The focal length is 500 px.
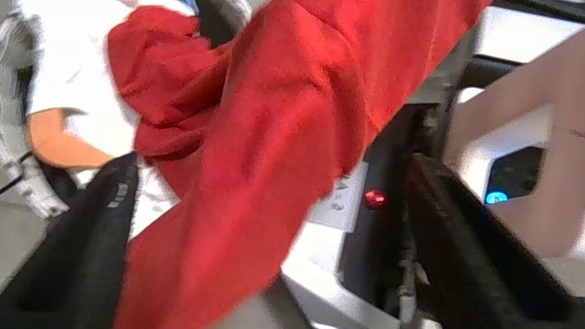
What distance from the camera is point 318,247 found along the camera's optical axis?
0.694 meters

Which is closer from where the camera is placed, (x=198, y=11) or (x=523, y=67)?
(x=523, y=67)

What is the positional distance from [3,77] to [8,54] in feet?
0.099

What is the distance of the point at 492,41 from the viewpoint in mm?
539

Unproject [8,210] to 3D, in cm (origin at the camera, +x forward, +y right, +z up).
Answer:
(88.5, -54.0, -8.6)

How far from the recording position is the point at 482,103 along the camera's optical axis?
0.464 meters

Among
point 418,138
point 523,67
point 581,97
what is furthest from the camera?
point 418,138

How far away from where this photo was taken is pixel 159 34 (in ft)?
1.939

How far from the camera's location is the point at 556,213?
0.297 m

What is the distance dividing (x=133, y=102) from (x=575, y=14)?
485 millimetres

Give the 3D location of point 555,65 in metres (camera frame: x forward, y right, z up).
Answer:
(0.348, 0.168, 0.063)

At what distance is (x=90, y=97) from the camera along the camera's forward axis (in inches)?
24.40

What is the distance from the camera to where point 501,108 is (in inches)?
16.71

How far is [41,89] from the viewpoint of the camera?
605mm

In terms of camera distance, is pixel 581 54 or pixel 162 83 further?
pixel 162 83

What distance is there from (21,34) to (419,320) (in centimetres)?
58.7

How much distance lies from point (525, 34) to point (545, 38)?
0.020m

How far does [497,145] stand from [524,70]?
0.283 ft

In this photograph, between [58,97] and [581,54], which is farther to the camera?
[58,97]

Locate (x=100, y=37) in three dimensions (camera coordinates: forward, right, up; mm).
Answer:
(611, -244, 160)

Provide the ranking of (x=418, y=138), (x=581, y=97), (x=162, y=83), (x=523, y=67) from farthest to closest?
(x=418, y=138), (x=162, y=83), (x=523, y=67), (x=581, y=97)

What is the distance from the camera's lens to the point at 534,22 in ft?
1.789

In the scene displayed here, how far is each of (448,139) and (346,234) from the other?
0.229 metres
